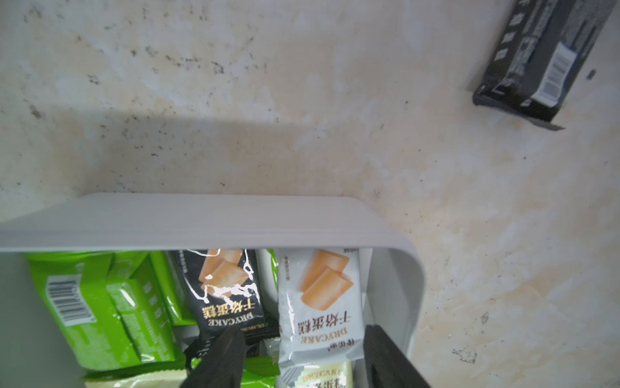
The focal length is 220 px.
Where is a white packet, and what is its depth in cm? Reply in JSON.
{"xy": [319, 291], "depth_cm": 11.5}
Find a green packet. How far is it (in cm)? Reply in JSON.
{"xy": [173, 291], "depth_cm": 12.5}
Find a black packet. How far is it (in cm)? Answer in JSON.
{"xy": [552, 30], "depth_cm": 10.8}
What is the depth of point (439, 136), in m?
0.132
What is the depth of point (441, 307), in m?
0.172
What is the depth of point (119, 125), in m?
0.112
